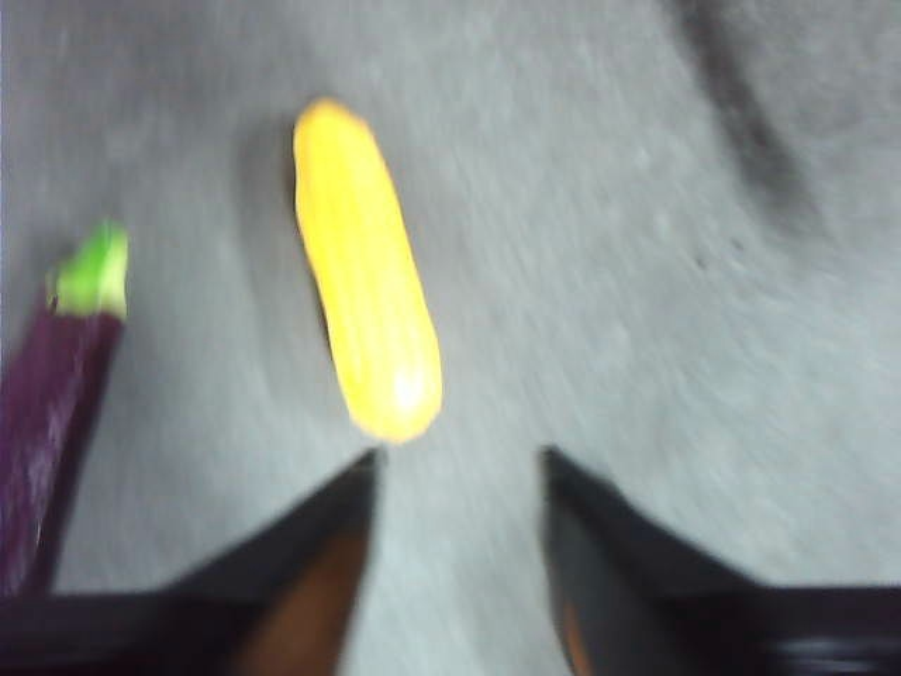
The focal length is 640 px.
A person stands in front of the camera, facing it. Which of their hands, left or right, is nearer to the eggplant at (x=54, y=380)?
Right.
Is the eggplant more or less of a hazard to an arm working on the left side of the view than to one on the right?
More.
